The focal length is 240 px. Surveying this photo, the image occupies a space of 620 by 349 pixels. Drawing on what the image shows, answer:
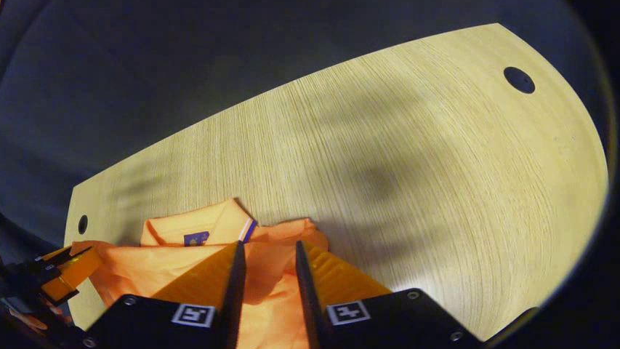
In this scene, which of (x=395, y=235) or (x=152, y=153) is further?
(x=152, y=153)

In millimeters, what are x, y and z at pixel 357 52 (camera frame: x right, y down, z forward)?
(74, -182, 275)

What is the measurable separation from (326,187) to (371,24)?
224 mm

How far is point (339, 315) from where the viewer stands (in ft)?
0.24

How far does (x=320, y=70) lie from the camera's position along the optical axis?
294 millimetres

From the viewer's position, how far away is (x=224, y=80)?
0.26 metres

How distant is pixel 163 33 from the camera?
0.519 ft

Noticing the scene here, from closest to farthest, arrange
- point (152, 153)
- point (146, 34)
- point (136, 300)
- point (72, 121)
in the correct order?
point (136, 300)
point (146, 34)
point (72, 121)
point (152, 153)

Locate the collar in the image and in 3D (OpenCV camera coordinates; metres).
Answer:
(196, 227), at (-0.123, 0.072, 0.235)

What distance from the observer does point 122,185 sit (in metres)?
0.32

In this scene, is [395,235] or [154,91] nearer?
[395,235]

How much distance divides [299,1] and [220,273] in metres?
0.27

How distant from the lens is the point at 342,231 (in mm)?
202

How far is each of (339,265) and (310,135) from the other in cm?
17.1

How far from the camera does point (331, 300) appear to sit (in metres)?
0.09

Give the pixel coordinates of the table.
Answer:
(415,134)

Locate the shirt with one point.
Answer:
(160, 270)

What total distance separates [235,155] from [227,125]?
64 mm

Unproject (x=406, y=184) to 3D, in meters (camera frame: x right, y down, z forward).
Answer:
(0.090, 0.012, 0.204)

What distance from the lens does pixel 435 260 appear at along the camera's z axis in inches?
6.51
